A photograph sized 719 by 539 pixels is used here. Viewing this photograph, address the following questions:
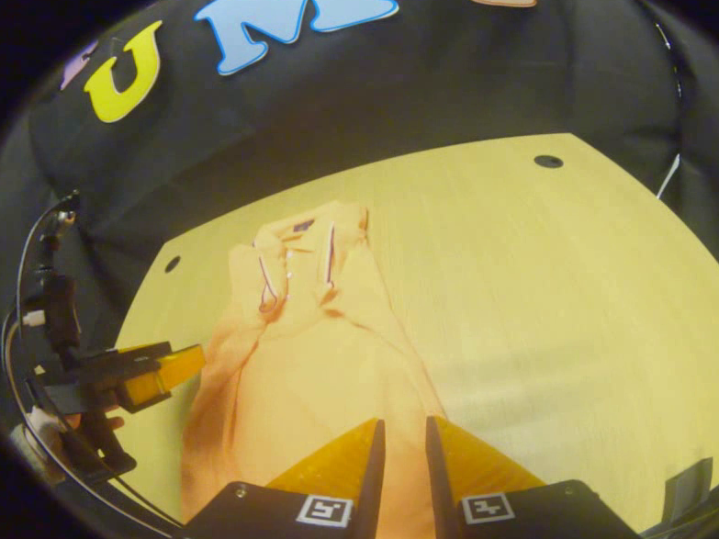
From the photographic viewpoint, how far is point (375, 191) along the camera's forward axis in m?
0.493

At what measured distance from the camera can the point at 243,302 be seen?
1.236 feet

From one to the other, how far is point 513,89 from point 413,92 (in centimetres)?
19.6

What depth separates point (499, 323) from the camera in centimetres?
23.2

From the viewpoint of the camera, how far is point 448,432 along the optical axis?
0.113m

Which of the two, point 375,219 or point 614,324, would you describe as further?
point 375,219

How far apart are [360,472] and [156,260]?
0.839 meters

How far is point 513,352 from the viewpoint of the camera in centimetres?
20.6

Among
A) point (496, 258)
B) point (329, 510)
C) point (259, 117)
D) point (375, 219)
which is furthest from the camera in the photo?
point (259, 117)

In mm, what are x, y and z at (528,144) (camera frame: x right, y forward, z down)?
(318, 464, -293)

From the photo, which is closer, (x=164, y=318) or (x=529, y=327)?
(x=529, y=327)

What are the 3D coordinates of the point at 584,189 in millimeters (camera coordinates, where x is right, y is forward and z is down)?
(313, 317, -142)

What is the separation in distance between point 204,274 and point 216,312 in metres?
0.142

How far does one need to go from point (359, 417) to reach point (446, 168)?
46.1cm

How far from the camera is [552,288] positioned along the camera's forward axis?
0.233m

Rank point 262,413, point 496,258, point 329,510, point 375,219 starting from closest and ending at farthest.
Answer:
point 329,510 → point 262,413 → point 496,258 → point 375,219

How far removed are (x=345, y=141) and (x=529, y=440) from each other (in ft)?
1.967

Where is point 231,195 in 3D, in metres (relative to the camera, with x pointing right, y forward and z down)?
(-0.307, 0.635, -0.203)

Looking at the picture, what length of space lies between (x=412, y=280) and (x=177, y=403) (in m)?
0.350

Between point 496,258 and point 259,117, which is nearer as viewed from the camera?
point 496,258

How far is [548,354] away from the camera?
0.626 ft

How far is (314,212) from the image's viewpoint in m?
0.505

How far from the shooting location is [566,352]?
0.608 feet
